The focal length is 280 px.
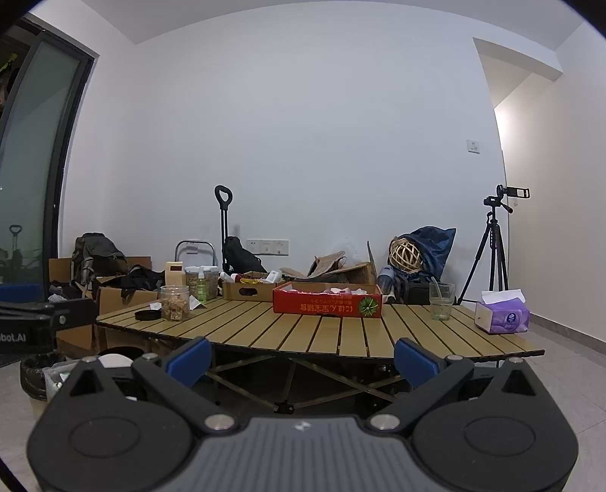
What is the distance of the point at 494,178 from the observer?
1.404 metres

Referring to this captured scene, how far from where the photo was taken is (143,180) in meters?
1.711

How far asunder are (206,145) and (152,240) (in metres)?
0.734

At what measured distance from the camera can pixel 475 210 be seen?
1.443 metres

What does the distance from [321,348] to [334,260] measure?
2.514ft

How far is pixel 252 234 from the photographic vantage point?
1.644 metres

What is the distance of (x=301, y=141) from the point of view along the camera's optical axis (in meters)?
1.561

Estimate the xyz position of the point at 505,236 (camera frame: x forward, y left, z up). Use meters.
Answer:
(1.416, -1.247, 0.229)

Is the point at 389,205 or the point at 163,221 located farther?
the point at 163,221

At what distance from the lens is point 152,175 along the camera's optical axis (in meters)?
1.699

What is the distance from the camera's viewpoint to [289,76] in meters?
1.532

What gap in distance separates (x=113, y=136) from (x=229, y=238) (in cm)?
153.1

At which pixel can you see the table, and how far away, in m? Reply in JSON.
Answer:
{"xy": [340, 333], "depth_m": 0.652}

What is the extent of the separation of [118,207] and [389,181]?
1905 millimetres

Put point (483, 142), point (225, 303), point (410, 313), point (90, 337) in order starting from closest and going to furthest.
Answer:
point (410, 313) < point (225, 303) < point (90, 337) < point (483, 142)

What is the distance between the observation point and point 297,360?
0.585m

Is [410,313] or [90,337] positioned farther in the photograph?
[90,337]

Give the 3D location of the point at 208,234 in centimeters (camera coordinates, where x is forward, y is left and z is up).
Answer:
(168.0, 59.4, 24.2)
